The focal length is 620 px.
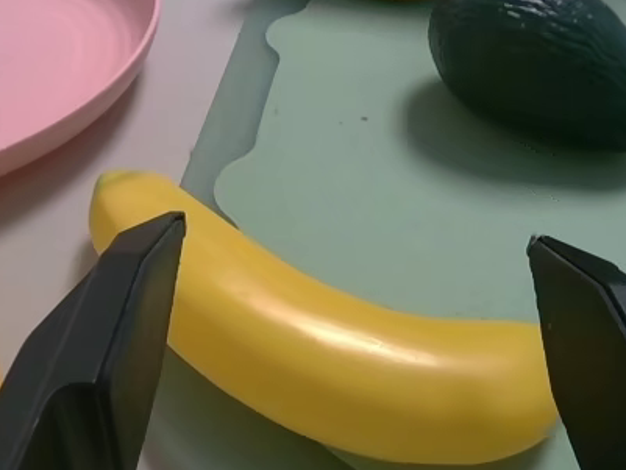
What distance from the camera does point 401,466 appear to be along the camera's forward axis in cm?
15.9

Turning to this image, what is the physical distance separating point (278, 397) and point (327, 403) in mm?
12

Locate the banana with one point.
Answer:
(339, 344)

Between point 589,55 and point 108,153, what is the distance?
0.603 ft

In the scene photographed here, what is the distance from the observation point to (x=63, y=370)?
80 millimetres

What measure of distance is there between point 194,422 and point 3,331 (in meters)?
0.069

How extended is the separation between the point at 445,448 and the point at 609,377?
5.9cm

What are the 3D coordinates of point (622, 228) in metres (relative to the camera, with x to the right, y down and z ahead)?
(0.108, -0.002, 0.215)

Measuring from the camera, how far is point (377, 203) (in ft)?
0.732

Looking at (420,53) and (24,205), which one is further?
(420,53)

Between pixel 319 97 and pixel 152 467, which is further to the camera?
pixel 319 97

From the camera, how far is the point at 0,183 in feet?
0.757

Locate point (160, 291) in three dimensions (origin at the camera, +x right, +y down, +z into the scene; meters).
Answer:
(-0.027, 0.010, 0.107)

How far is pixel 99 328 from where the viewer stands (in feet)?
0.284

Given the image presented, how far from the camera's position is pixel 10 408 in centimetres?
7.5

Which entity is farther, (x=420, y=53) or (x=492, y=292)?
(x=420, y=53)

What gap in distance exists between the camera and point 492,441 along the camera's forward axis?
0.477 ft

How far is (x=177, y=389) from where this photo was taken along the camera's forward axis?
17.8 centimetres
